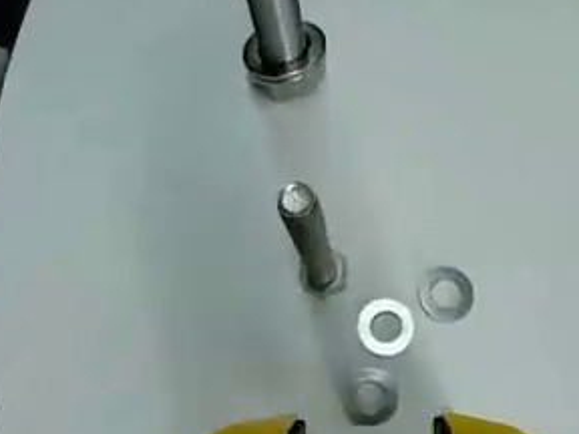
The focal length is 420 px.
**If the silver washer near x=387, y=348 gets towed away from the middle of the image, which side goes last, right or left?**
left

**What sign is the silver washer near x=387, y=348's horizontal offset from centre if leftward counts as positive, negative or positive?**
negative

